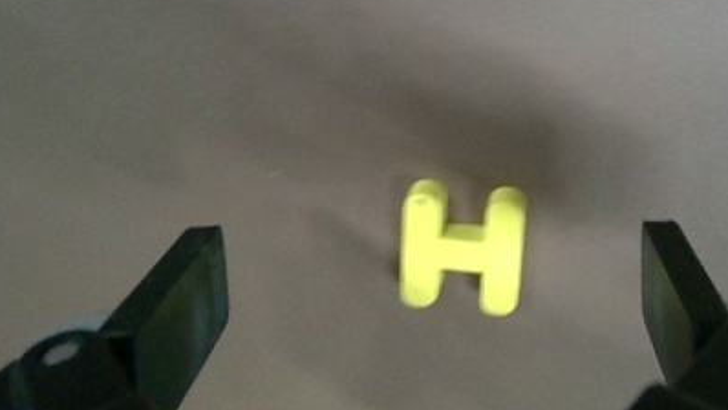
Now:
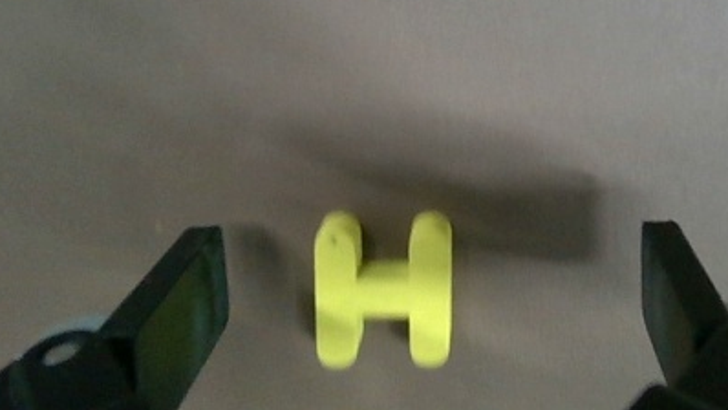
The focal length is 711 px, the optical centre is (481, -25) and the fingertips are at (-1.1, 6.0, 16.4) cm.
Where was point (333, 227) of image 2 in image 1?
[422, 190]
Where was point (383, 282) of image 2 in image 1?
[462, 241]
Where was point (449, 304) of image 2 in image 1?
[518, 265]
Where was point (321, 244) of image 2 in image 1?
[409, 203]
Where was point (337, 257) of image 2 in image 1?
[423, 215]
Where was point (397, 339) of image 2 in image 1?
[473, 289]
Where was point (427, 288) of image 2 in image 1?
[500, 250]
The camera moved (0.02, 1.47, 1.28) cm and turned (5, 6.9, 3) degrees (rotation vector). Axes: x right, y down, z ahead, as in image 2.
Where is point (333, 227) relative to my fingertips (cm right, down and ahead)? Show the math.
In image 1: (422, 190)
Lens distortion: small
Without the rotation = (422, 190) rotated by (-5, -6.9, -3) degrees = (345, 269)
Parallax in y = 269 - 227 = 42 px
Pixels from centre = 269 - (-25) = 294 px
Depth = (focal length · move down - pixels from centre · move ahead) / parallax = (711 · 1.47 - 294 · 1.28) / 42 = (1045.17 - 376.32) / 42 = 668.85 / 42 = 15.9 cm
Right of the camera = (x - centre x) · depth / focal length = (333 - 481) · 15.9 / 711 = -3.3 cm
Down from the camera = (y - centre y) · depth / focal length = (227 - (-25)) · 15.9 / 711 = 5.6 cm
From the fingertips = (right, down, depth) - fingertips = (-3.3, 5.6, 15.9) - (-1.1, 6.0, 16.4) = (-2.2, -0.4, -0.5) cm
Would the fingertips close on that exact spot? maybe
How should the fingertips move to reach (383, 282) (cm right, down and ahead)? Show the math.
In image 1: (462, 241)
Lens distortion: small
Without the rotation = (462, 241) rotated by (-5, -6.9, -3) degrees = (390, 320)
Parallax in y = 320 - 282 = 38 px
Pixels from centre = 320 - (-25) = 345 px
Depth = (focal length · move down - pixels from centre · move ahead) / parallax = (711 · 1.47 - 345 · 1.28) / 38 = (1045.17 - 441.6) / 38 = 603.57 / 38 = 15.9 cm
Right of the camera = (x - centre x) · depth / focal length = (383 - 481) · 15.9 / 711 = -2.2 cm
Down from the camera = (y - centre y) · depth / focal length = (282 - (-25)) · 15.9 / 711 = 6.9 cm
From the fingertips = (right, down, depth) - fingertips = (-2.2, 6.9, 15.9) - (-1.1, 6.0, 16.4) = (-1.1, 0.9, -0.5) cm
Would the fingertips close on that exact spot? yes
